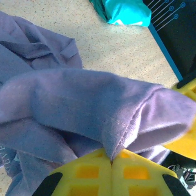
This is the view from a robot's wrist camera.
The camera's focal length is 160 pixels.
1. Could you estimate how far the point at (11, 158) is from the camera? (Unit: cm)
22.1cm.
2. If you stretched a string from the t-shirt at (69, 98) straight to the point at (81, 37), how long would it be? (Unit: cm)
36.2cm.
3. Work out whether the t-shirt at (69, 98) or the point at (81, 37) is the more distant one.
The point at (81, 37).
4. Distance from camera to the point at (110, 154): does it exceed 3cm? Write 1 for yes and 0 for no.
1
5. Give me the depth of the point at (4, 25). (Unit: cm)
30.5cm.
